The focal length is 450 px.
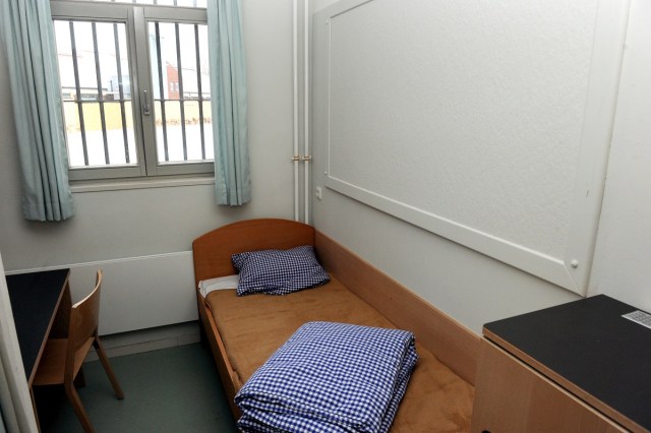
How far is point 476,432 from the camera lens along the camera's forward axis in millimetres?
1132

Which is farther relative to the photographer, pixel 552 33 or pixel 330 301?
pixel 330 301

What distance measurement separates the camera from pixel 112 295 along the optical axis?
9.17 feet

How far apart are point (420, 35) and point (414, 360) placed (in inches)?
53.7

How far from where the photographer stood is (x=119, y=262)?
2771 mm

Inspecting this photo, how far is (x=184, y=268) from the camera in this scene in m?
2.92

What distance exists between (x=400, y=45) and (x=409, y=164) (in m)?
0.54

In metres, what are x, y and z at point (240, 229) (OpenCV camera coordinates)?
(-0.57, 0.09, 3.01)

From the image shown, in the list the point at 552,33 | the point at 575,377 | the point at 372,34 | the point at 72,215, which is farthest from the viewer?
the point at 72,215

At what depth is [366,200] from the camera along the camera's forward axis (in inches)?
95.5

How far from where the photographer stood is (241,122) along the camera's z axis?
2.83m

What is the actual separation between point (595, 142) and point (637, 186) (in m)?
0.16

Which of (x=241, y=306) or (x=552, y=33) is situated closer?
(x=552, y=33)

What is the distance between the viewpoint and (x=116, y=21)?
259 centimetres

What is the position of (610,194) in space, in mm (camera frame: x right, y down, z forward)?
(774, -59, 1209)

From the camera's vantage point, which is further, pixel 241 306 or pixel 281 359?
pixel 241 306

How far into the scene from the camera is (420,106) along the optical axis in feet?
6.35

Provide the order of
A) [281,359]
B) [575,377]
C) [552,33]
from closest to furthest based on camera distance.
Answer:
1. [575,377]
2. [552,33]
3. [281,359]

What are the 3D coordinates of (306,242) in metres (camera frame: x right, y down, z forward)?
(-0.14, 0.19, 3.20)

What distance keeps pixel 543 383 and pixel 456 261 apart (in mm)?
902

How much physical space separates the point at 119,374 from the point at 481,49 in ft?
8.70

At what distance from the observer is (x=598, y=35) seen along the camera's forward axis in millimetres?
1188

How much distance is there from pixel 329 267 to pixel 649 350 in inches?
85.5
